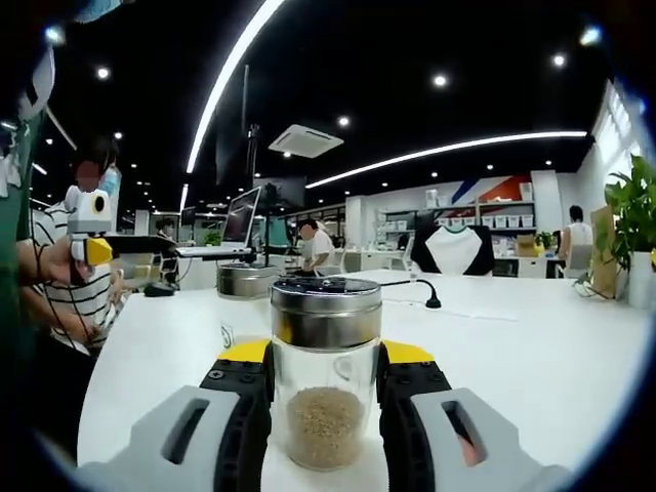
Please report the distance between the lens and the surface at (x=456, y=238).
Approximately 101.1 cm.
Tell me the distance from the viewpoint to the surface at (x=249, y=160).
The camera is 90.4 cm from the surface at (x=249, y=160).
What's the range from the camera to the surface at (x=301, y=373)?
Its depth is about 8.1 cm.
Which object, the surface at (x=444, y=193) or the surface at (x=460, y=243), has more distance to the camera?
Probably the surface at (x=444, y=193).
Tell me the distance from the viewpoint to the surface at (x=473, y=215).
Estimated at 410.6 cm.
